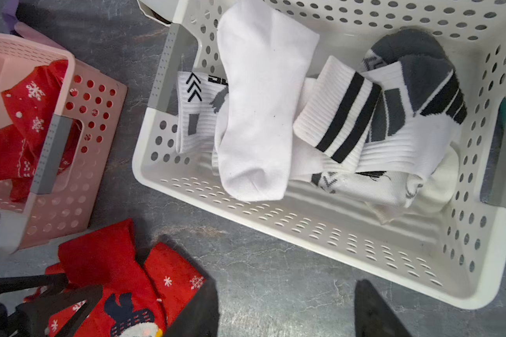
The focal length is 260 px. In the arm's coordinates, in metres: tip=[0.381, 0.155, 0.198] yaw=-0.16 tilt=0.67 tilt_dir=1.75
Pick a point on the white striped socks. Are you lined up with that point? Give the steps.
White striped socks: pixel (339, 112)
Where the gripper would land if it went straight down: (319, 245)
Error right in the picture ≈ 0.016 m
Error up in the picture ≈ 0.096 m
Picture right, in the arm's axes = (cos(yaw), sin(yaw)) = (cos(-0.16), sin(-0.16)) = (0.987, -0.159)
Picture up, in the arm's axes = (-sin(yaw), cos(yaw)) = (0.159, 0.987)
Move = error right × picture right + error up × picture up = 0.016 × (0.987, -0.159) + 0.096 × (0.159, 0.987) = (0.031, 0.092) m
New position = tip + move = (0.381, 0.155) + (0.031, 0.092) = (0.412, 0.247) m
Length of the move = √(0.031² + 0.092²) = 0.097 m
Lined up (within 0.02 m)? 0.097 ≥ 0.02, so no
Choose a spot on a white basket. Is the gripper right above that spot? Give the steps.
White basket: pixel (354, 244)
Where the gripper would land if it went straight down: (319, 245)
Error right in the picture ≈ 0.024 m
Error up in the picture ≈ -0.003 m
Picture right, in the arm's axes = (cos(yaw), sin(yaw)) = (cos(-0.16), sin(-0.16)) = (0.987, -0.159)
Picture up, in the arm's axes = (-sin(yaw), cos(yaw)) = (0.159, 0.987)
Move = error right × picture right + error up × picture up = 0.024 × (0.987, -0.159) + (-0.003) × (0.159, 0.987) = (0.023, -0.007) m
New position = tip + move = (0.381, 0.155) + (0.023, -0.007) = (0.404, 0.148) m
Length of the move = √(0.023² + (-0.007)²) = 0.024 m
Lined up (within 0.02 m)? 0.024 ≥ 0.02, so no
